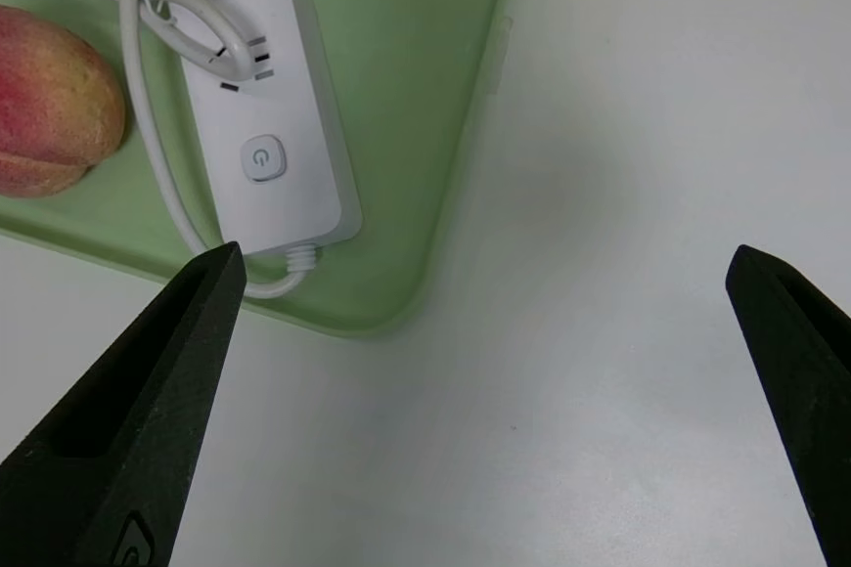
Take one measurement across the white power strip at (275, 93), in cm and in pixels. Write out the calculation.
Physical size: about 5.3 cm
Endpoints: (193, 112), (329, 81)
Size in pixels = sqrt((329 - 193)^2 + (112 - 81)^2) = 139 px
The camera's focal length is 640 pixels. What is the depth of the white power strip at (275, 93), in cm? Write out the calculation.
Distance = focal length * physical size / size in pixels = 640 * 5.3 / 139 = 24.4 cm
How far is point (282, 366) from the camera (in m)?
0.273
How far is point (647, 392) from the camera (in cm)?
24.8
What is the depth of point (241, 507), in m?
0.280
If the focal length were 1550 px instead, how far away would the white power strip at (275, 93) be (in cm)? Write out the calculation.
Distance = focal length * physical size / size in pixels = 1550 * 5.3 / 139 = 59.1 cm
